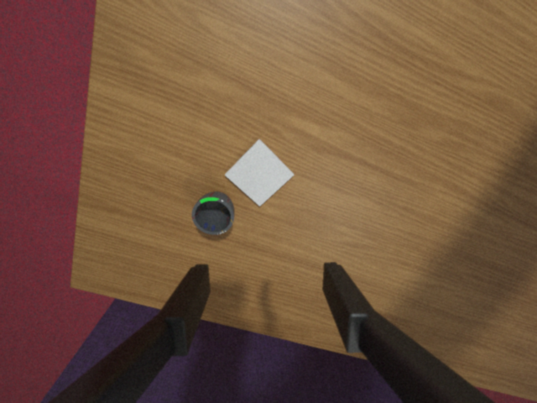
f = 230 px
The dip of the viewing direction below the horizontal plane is 66°.
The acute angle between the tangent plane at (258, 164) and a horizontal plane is 0°.
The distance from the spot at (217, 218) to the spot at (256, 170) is 78 millimetres.
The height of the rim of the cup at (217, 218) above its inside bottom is 32 millimetres.
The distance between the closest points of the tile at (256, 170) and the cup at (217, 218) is 16 millimetres.
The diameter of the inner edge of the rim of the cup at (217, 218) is 40 millimetres.
